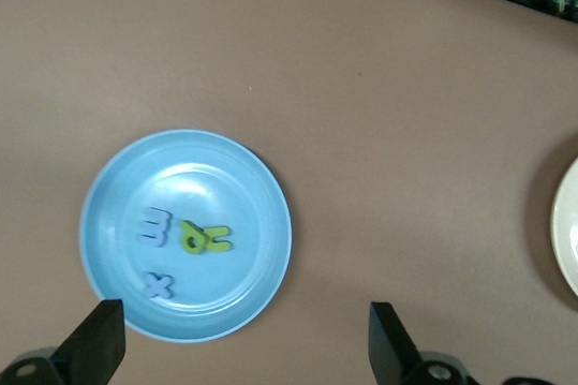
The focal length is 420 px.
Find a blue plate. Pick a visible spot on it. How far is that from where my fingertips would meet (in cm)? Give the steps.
Where the fingertips would meet: at (246, 324), depth: about 16.4 cm
Blue plate: at (187, 219), depth: about 40.7 cm
Forward = object depth - fingertip depth = 40.7 - 16.4 = 24.3 cm
Right of the fingertips: about -7.3 cm
Down from the fingertips: about -1.2 cm
Straight-line distance = sqrt(forward^2 + right^2 + down^2) = sqrt(24.3^2 + (-7.3)^2 + (-1.2)^2) = 25.4 cm
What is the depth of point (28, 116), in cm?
41.8
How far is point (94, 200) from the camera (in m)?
0.393
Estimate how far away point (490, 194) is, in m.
0.407
